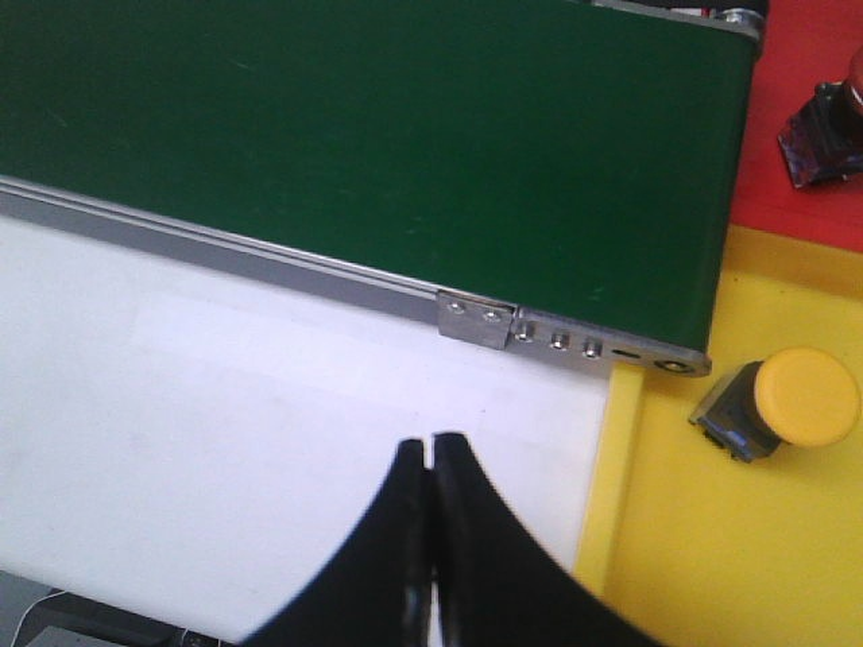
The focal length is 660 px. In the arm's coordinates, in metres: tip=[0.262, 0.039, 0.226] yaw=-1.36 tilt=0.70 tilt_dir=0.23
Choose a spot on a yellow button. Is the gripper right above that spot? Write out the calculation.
Yellow button: at (807, 394)
Where the gripper would land: (450, 523)
Gap right in the picture ≈ 0.135 m
Gap up in the picture ≈ 0.043 m
Picture right, in the arm's axes = (cos(yaw), sin(yaw)) = (cos(-1.36), sin(-1.36)) = (0.209, -0.978)
Picture up, in the arm's axes = (-sin(yaw), cos(yaw)) = (0.978, 0.209)
Move = gap right × picture right + gap up × picture up = 0.135 × (0.209, -0.978) + 0.043 × (0.978, 0.209) = (0.070, -0.123) m
New position = tip + move = (0.262, 0.039) + (0.070, -0.123) = (0.332, -0.084) m
Distance to move = √(0.070² + (-0.123)²) = 0.142 m
Lined up (within 0.02 m)? 0.142 ≥ 0.02, so no
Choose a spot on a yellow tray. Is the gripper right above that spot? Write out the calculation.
Yellow tray: at (711, 549)
Where the gripper would land: (450, 523)
Gap right in the picture ≈ 0.118 m
Gap up in the picture ≈ -0.012 m
Picture right, in the arm's axes = (cos(yaw), sin(yaw)) = (cos(-1.36), sin(-1.36)) = (0.209, -0.978)
Picture up, in the arm's axes = (-sin(yaw), cos(yaw)) = (0.978, 0.209)
Move = gap right × picture right + gap up × picture up = 0.118 × (0.209, -0.978) + (-0.012) × (0.978, 0.209) = (0.013, -0.118) m
New position = tip + move = (0.262, 0.039) + (0.013, -0.118) = (0.275, -0.079) m
Distance to move = √(0.013² + (-0.118)²) = 0.119 m
Lined up (within 0.02 m)? 0.119 ≥ 0.02, so no
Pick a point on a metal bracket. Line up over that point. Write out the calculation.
Metal bracket: at (475, 320)
Where the gripper would land: (450, 523)
Gap right in the picture ≈ 0.013 m
Gap up in the picture ≈ 0.084 m
Picture right, in the arm's axes = (cos(yaw), sin(yaw)) = (cos(-1.36), sin(-1.36)) = (0.209, -0.978)
Picture up, in the arm's axes = (-sin(yaw), cos(yaw)) = (0.978, 0.209)
Move = gap right × picture right + gap up × picture up = 0.013 × (0.209, -0.978) + 0.084 × (0.978, 0.209) = (0.085, 0.005) m
New position = tip + move = (0.262, 0.039) + (0.085, 0.005) = (0.347, 0.044) m
Distance to move = √(0.085² + 0.005²) = 0.085 m
Lined up before the move (within 0.02 m)? 0.085 ≥ 0.02, so no
